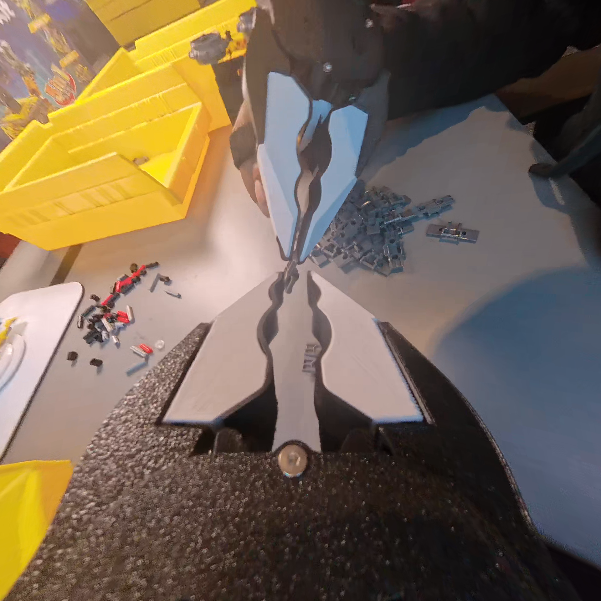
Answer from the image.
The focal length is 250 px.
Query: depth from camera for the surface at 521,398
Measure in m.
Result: 0.153 meters
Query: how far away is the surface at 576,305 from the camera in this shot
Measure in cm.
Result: 16.7 centimeters
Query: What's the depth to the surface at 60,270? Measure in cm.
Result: 37.3 centimeters
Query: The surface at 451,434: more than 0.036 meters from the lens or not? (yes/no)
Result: yes
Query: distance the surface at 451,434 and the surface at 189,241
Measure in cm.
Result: 33.0 centimeters
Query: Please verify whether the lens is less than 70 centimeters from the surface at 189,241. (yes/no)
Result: yes
